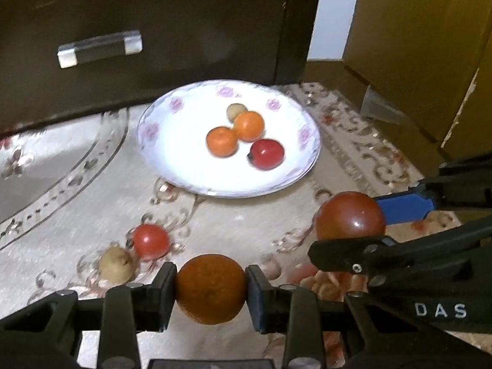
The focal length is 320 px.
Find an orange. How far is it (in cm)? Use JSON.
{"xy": [211, 281], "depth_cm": 13.2}
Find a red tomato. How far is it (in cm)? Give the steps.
Position in the image: (149, 239)
Endpoints: (147, 223), (154, 259)
Apparent span = sqrt((154 - 147)^2 + (259 - 223)^2) = 37 px
Real span: about 2.8 cm
Distance from the camera = focal length * real span / apparent span = 320 * 2.8 / 37 = 24.2 cm
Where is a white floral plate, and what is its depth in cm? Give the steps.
Position in the image: (173, 127)
Endpoints: (136, 139), (320, 139)
Apparent span = 320 - 136 = 184 px
Real span: about 17.8 cm
Distance from the camera = focal length * real span / apparent span = 320 * 17.8 / 184 = 31.0 cm
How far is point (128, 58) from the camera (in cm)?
32.5
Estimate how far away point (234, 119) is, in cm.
32.4
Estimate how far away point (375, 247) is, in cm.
12.8
